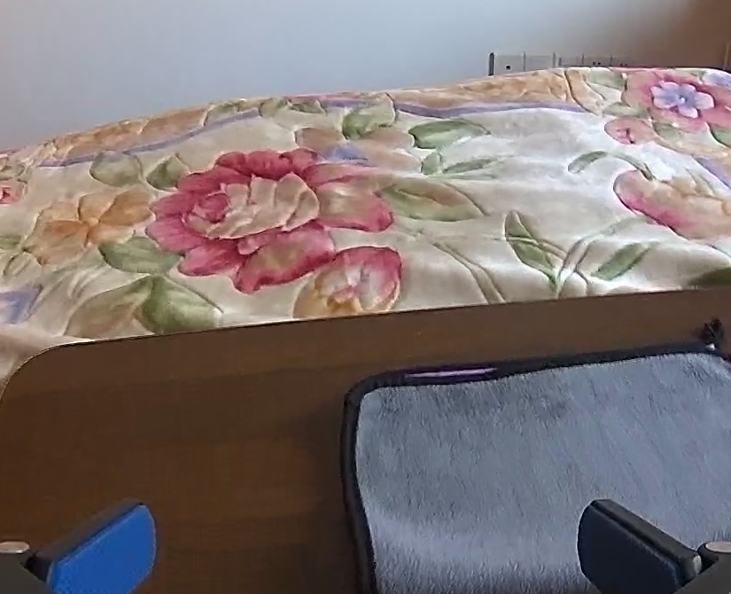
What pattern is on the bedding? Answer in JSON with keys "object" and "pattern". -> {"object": "bedding", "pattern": "floral"}
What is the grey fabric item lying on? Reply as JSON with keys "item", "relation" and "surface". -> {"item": "grey fabric item", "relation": "on", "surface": "brown wooden tabletop"}
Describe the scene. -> A brown wooden tabletop with a rounded corner holds a fuzzy grey cloth or mat with a dark border. Behind it is cream bedding printed with pink, orange and purple flowers and green leaves, against a pale wall. Two blue-padded gripper fingers show at the bottom corners.
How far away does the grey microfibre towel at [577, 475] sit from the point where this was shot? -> 36.7 cm
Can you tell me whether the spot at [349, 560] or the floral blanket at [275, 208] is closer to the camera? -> The spot at [349, 560]
